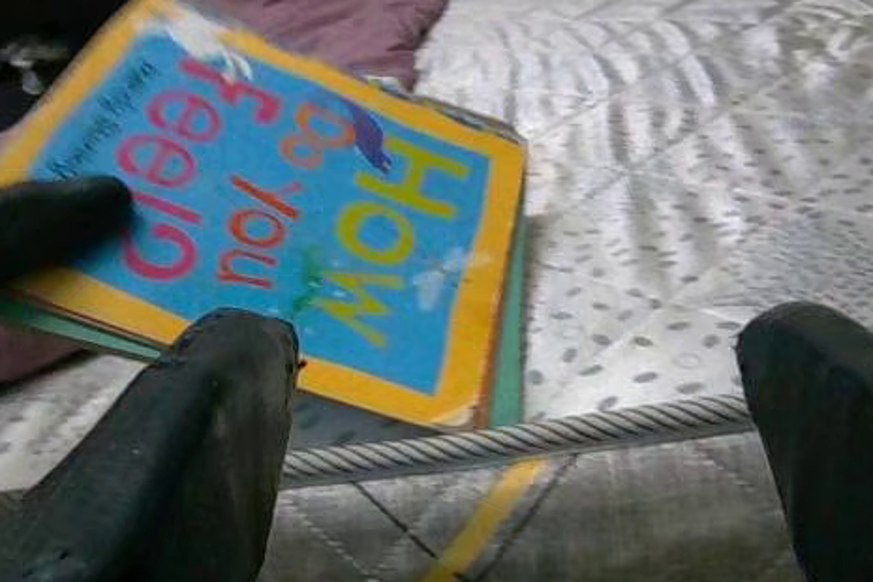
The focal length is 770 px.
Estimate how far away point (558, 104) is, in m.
0.544
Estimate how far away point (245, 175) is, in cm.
29.5
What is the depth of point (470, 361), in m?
0.283
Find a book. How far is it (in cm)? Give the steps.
Pixel: (320, 199)
Opposite edges: (8, 139), (521, 261)
Size in pixels = sqrt((521 - 8)^2 + (261 - 139)^2) = 527 px
Real size ≈ 19.7 cm
Distance = focal length * real size / size in pixels = 770 * 19.7 / 527 = 28.8 cm
